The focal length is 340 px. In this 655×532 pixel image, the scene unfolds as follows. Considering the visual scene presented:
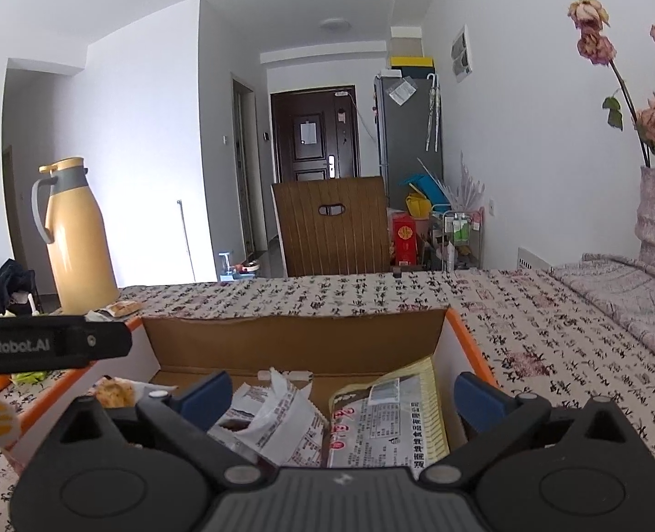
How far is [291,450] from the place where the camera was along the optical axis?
0.17 metres

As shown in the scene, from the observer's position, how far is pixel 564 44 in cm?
75.3

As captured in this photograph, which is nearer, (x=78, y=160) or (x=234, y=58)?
(x=78, y=160)

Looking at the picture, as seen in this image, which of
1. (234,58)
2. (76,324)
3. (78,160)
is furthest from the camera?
(234,58)

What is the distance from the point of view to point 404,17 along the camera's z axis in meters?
2.77

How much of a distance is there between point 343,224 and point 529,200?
824mm

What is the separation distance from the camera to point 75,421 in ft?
0.20

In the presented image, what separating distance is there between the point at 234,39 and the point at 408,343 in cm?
393.7

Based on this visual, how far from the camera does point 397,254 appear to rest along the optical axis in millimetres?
1828

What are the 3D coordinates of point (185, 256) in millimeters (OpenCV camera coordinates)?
(-1224, -95, 2779)

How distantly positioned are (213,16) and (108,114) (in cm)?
132.7

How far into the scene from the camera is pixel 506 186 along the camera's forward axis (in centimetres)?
150.3

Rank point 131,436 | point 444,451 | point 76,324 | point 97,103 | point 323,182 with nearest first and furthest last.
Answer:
point 131,436
point 76,324
point 444,451
point 323,182
point 97,103

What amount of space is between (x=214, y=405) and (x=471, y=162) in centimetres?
228.6

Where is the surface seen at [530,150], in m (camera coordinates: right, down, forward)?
(0.842, -0.505, 1.199)

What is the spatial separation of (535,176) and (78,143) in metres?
3.66

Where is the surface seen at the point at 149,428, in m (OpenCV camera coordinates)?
(-0.046, 0.040, 0.071)

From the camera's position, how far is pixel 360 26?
10.694 feet

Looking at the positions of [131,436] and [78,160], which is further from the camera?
[78,160]

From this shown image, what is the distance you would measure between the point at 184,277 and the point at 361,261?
2134 mm

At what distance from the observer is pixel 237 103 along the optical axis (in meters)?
3.41

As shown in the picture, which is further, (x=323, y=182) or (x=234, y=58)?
(x=234, y=58)

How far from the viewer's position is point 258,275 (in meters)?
3.09
